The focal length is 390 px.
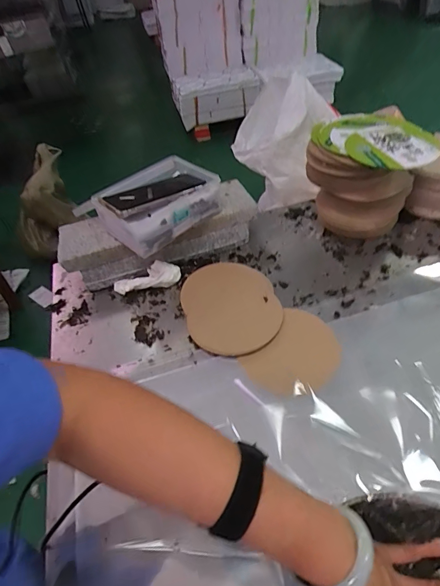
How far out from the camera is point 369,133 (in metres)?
0.648

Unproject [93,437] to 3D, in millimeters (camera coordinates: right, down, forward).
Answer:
(-91, 104, 278)

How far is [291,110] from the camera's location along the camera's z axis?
1413 millimetres

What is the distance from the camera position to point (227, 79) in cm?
239.8

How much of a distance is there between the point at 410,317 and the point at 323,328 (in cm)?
13.1

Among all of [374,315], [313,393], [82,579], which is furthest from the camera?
[374,315]

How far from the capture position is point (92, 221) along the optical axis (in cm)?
68.1

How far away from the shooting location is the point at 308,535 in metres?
0.279

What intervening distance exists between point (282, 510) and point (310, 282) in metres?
0.410

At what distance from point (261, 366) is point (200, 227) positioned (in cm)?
26.4

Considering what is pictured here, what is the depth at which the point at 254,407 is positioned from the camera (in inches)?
20.49

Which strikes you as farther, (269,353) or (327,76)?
(327,76)

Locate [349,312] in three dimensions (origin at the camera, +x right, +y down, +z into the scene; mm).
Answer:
(196, 29, 588)

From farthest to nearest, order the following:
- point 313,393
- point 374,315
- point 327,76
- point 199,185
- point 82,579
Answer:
point 327,76, point 199,185, point 374,315, point 313,393, point 82,579

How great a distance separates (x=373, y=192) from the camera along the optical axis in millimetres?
655

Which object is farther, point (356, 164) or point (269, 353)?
point (356, 164)

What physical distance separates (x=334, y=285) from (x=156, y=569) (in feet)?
1.503

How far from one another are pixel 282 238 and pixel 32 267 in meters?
1.315

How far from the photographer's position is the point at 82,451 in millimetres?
279

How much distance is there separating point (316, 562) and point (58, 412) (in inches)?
8.31

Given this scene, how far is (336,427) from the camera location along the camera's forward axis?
0.490m

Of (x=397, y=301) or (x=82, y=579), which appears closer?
(x=82, y=579)

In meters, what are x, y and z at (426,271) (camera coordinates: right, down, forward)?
(0.338, -0.035, 0.634)
